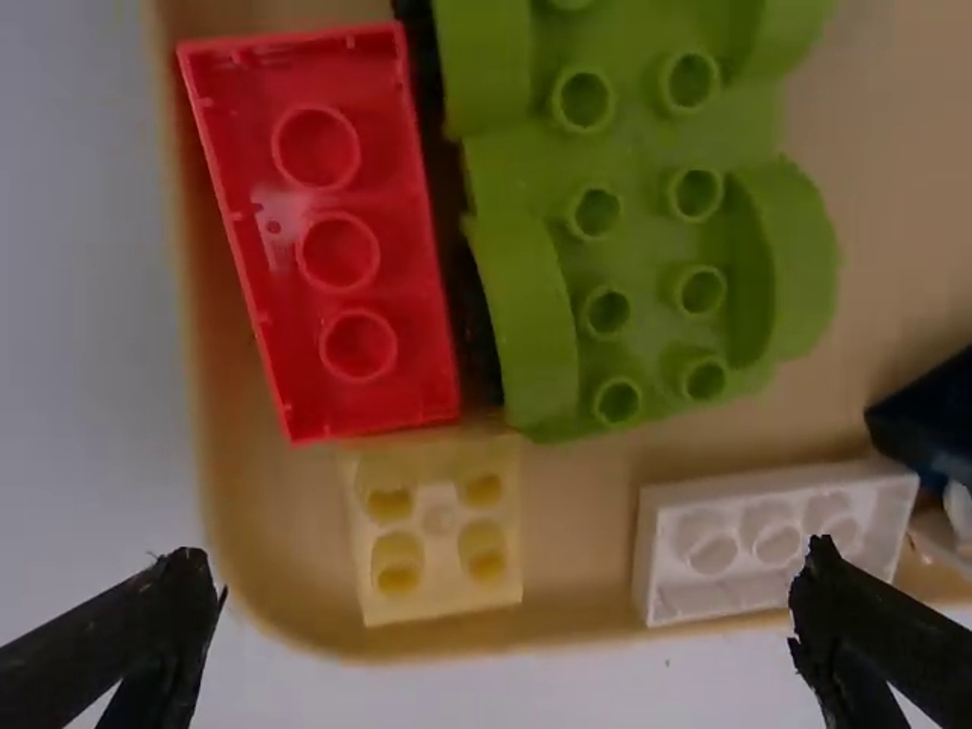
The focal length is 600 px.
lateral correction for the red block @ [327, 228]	left
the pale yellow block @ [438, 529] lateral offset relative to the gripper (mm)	left: 12
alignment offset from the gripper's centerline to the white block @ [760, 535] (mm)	right: 61 / down: 23
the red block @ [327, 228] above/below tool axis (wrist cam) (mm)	up: 51
